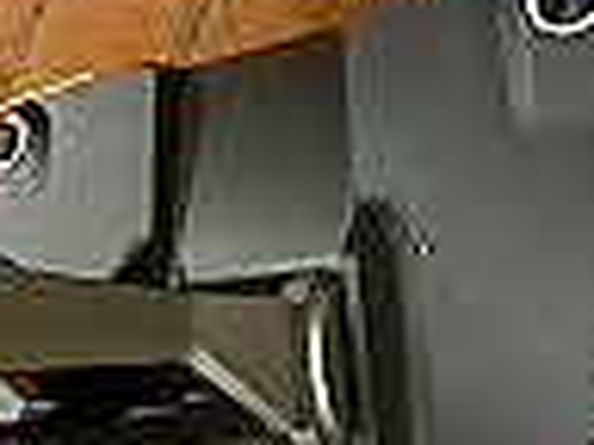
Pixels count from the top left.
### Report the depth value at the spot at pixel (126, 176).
533 mm

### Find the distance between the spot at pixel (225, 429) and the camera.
310 mm

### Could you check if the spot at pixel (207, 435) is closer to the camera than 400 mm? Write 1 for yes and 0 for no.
1

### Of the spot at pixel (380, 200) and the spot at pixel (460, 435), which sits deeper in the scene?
the spot at pixel (380, 200)

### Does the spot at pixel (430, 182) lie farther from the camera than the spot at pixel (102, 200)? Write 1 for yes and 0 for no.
0

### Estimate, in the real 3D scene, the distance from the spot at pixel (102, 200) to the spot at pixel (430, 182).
305 mm

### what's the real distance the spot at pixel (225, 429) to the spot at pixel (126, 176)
294 mm

